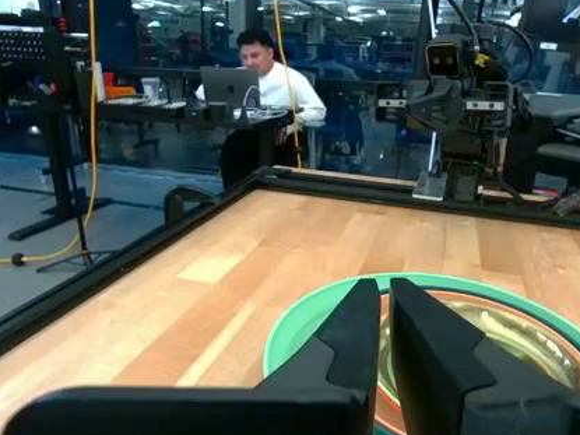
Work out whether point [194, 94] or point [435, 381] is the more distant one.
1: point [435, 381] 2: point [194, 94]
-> 2
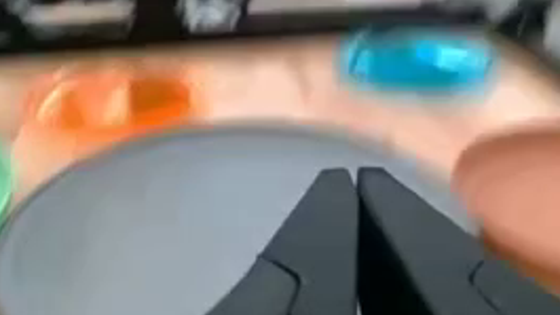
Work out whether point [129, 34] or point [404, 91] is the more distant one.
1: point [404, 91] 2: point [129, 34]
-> 2
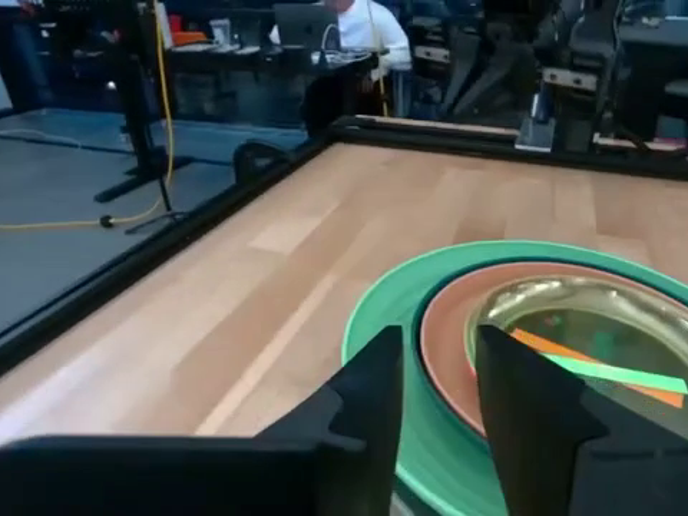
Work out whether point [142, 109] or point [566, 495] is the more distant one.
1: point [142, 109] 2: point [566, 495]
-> 1
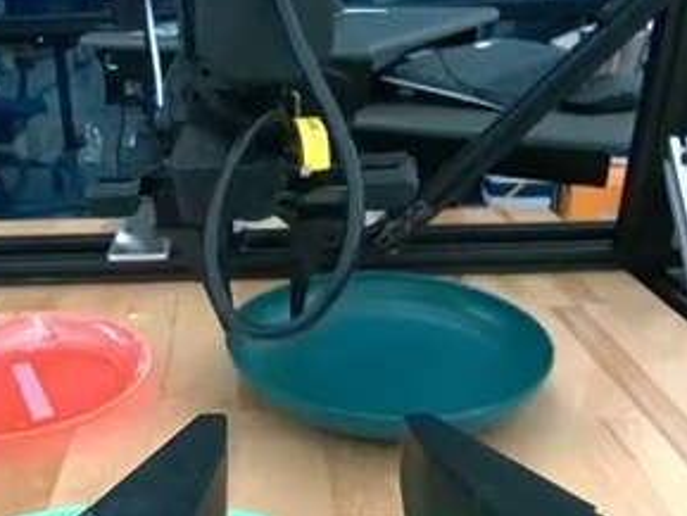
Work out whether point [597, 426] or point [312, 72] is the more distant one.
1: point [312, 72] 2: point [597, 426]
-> 2
